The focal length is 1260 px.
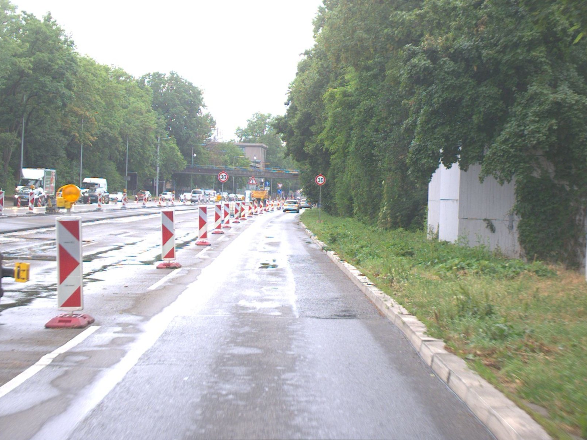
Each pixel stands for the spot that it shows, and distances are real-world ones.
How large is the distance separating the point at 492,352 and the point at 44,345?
446 centimetres

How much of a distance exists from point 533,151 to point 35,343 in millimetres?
16124

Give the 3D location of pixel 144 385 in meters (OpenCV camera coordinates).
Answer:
(-1.21, 1.33, 10.20)

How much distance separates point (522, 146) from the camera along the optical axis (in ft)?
87.8

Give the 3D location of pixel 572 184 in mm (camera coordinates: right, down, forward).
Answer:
(6178, -778, 27843)

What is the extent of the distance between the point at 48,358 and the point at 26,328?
2.72m

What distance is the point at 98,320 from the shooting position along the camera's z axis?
48.1 feet

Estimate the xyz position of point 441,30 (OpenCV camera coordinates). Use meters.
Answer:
(3.71, -4.70, 31.39)

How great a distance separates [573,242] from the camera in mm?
27702

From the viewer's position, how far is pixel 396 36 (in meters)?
35.9

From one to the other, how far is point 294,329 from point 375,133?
40.8 metres

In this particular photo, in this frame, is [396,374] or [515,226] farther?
[515,226]

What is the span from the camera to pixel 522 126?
27.0 meters

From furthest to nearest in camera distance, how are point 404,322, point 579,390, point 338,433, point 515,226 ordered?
point 515,226
point 404,322
point 579,390
point 338,433

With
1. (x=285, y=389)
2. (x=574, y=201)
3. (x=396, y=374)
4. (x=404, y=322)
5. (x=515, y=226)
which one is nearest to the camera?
(x=285, y=389)

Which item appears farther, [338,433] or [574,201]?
[574,201]

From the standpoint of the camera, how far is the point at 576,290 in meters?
18.8

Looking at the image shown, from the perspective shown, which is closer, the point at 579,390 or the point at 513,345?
the point at 579,390

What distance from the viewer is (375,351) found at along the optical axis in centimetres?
1280

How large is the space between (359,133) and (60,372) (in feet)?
152

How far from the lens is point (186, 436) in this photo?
26.7 feet

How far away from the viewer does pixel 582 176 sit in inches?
1091

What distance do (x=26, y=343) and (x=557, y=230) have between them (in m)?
17.4
